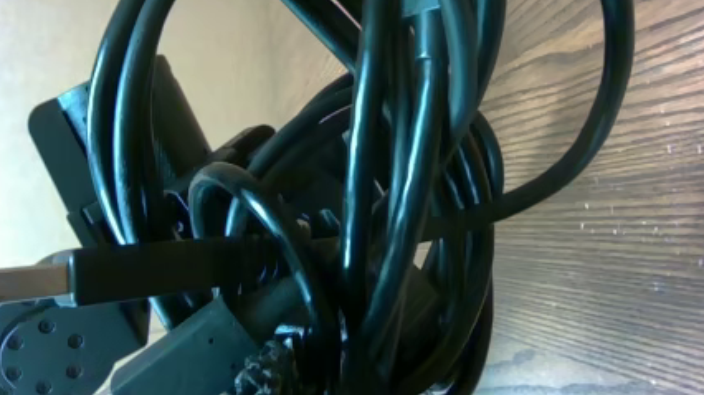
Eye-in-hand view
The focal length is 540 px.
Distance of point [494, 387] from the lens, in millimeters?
356 millimeters.
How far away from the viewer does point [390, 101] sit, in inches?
3.8 inches.
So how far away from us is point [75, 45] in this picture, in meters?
0.835 meters.
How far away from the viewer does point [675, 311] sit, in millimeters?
223 millimeters.
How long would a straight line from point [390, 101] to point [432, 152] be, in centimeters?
1.2 centimeters.
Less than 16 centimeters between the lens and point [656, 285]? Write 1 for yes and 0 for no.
0
